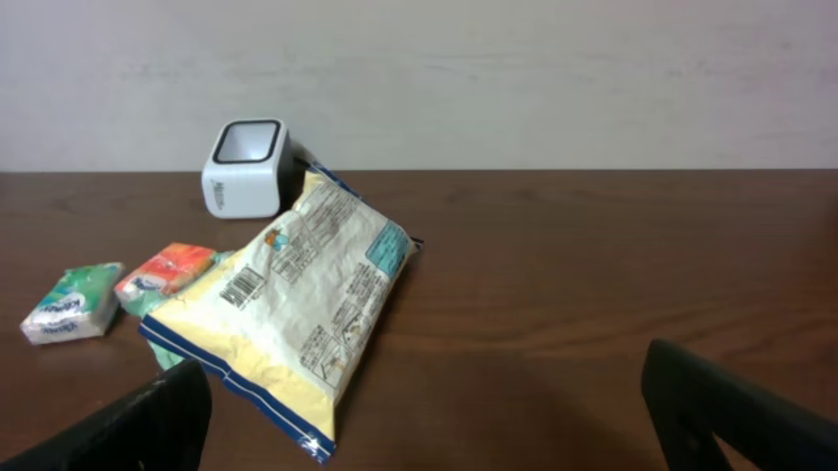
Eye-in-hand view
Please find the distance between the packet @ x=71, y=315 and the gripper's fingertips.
0.355 metres
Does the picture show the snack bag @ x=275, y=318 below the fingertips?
nope
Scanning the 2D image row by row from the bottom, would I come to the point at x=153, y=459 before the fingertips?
yep
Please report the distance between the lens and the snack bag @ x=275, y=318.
0.259 metres
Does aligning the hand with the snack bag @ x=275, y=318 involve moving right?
nope
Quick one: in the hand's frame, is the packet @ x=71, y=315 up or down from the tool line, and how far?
0.123 metres down
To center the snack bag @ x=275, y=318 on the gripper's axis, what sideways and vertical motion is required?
0.086 metres left / 0.083 metres down
